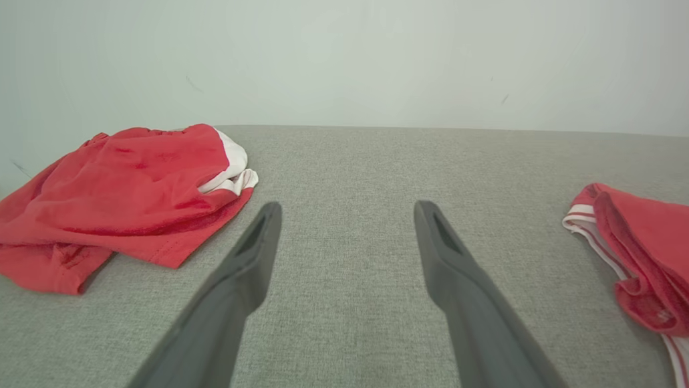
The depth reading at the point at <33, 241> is 0.22 m.
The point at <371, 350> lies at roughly 0.18 m from the camera.
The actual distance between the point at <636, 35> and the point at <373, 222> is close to 0.62 m.
